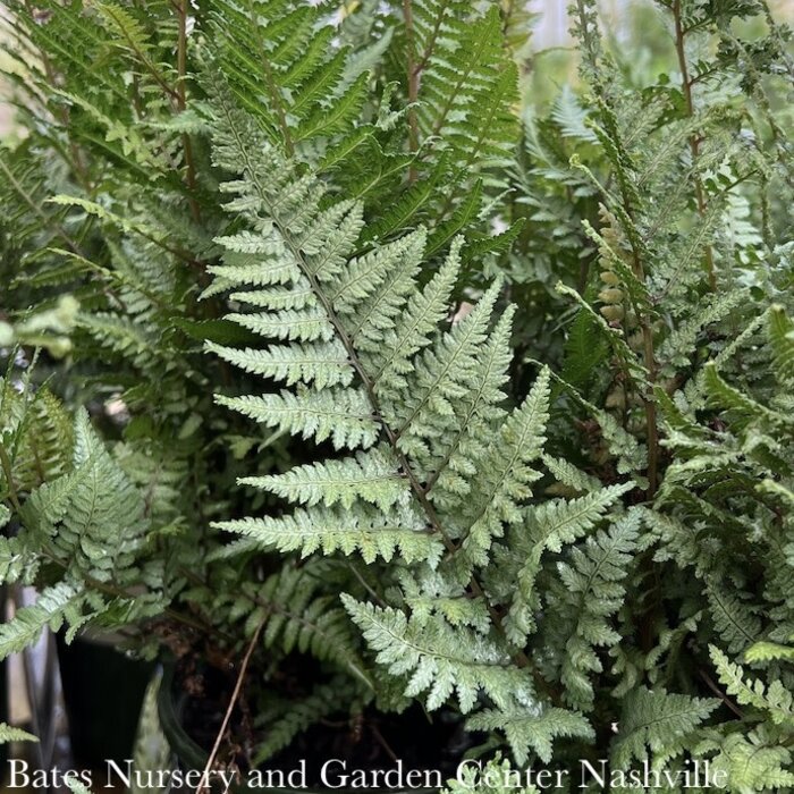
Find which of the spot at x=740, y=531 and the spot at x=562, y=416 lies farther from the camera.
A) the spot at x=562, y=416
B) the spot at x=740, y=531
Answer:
A
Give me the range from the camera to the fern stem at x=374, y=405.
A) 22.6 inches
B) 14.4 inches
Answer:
A
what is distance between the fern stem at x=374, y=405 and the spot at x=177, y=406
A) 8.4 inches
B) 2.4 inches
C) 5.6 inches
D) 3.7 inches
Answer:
C
